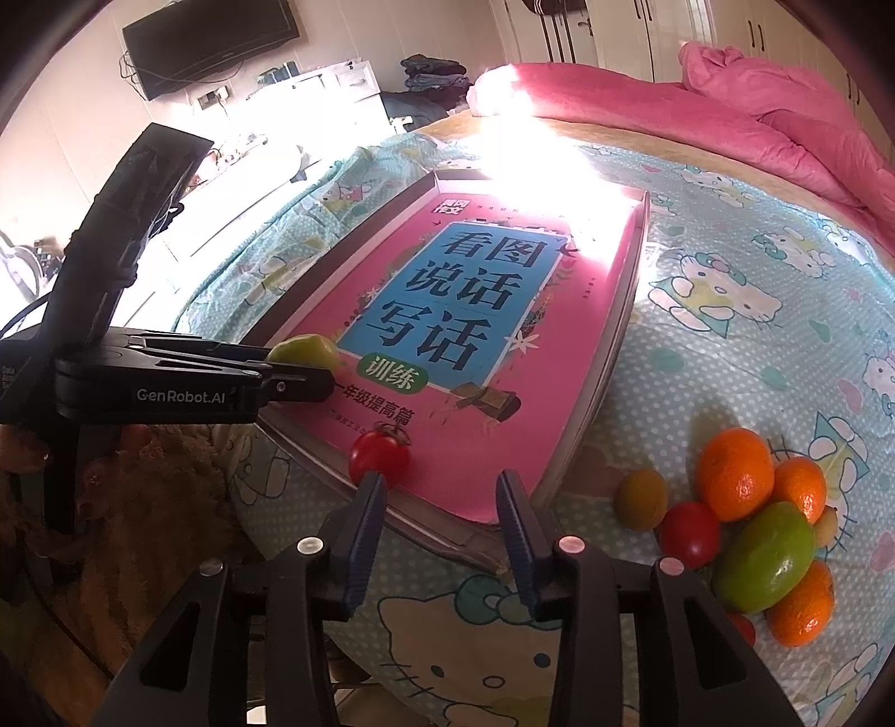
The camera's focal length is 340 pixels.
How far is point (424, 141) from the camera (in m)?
0.451
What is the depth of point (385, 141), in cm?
50.2
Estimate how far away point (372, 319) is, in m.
0.232
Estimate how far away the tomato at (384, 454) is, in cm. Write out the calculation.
Real size ≈ 2.6 cm
Endpoints: (350, 451), (409, 457)
Size in pixels = √((409 − 350)² + (457 − 451)²) = 59 px
Distance = focal length × real size / size in pixels = 340 × 2.6 / 59 = 15.0 cm
